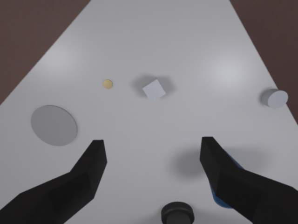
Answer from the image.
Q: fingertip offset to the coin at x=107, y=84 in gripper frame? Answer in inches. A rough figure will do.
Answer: left: 3 inches, then up: 0 inches, then forward: 8 inches
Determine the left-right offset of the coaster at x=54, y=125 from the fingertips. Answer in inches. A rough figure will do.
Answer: left: 8 inches
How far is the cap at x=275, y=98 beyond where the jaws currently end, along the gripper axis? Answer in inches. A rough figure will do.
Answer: approx. 7 inches
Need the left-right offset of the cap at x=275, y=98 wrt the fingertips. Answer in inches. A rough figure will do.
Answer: right: 9 inches
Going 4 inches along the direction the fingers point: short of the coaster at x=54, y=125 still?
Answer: yes
